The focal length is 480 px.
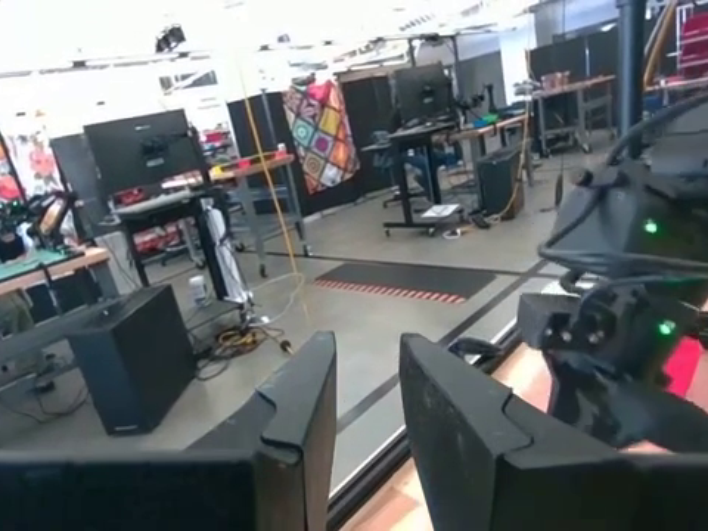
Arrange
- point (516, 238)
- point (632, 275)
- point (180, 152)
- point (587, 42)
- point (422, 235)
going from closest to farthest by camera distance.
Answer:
point (632, 275) < point (180, 152) < point (516, 238) < point (422, 235) < point (587, 42)

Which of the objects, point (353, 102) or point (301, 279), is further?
point (353, 102)

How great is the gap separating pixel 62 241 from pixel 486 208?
3442 millimetres

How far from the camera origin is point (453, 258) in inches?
146.08

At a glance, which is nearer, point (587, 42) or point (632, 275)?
point (632, 275)

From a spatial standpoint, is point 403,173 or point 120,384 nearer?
point 120,384

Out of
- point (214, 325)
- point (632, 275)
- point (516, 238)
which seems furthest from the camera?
point (516, 238)

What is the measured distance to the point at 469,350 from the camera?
2.251 feet

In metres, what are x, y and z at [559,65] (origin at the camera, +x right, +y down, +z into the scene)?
(2.240, -2.187, 5.353)

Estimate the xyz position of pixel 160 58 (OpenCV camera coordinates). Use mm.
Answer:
(-1967, -2098, 4715)

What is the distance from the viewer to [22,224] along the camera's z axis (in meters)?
2.795

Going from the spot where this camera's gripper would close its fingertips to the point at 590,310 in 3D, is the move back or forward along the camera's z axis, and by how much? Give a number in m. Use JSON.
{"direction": "forward", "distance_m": 0.230}

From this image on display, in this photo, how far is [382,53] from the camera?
5.517 m

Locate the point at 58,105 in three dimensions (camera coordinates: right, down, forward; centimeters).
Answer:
(-268.3, -145.2, 415.5)

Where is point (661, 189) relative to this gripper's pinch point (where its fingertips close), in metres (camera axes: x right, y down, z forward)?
(0.187, -0.067, 0.197)

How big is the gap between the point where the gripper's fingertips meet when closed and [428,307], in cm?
293.8

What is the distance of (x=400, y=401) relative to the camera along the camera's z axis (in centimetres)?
213.7

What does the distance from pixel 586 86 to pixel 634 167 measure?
5.825 metres

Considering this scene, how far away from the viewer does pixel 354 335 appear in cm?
283.6

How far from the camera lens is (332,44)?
5396mm

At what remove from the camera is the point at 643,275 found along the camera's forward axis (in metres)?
0.317

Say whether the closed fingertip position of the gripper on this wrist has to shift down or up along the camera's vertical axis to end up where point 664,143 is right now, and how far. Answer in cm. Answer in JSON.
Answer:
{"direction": "up", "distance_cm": 10.9}

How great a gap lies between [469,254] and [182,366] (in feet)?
7.410

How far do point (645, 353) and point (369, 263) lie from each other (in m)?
3.663

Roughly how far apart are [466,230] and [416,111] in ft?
3.732

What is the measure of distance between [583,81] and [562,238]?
231.05 inches

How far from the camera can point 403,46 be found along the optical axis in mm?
5524
